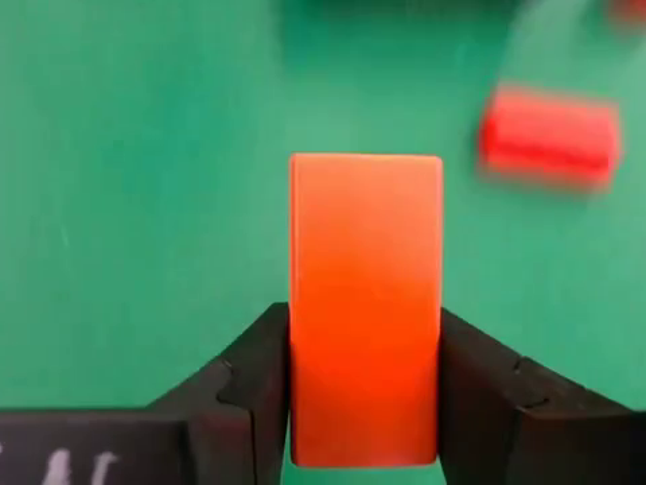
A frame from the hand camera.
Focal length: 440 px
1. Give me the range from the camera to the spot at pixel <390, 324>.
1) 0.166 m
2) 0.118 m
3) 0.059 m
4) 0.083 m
4
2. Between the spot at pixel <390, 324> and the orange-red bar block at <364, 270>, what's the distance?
0.011 m
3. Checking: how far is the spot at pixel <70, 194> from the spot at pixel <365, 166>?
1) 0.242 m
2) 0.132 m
2
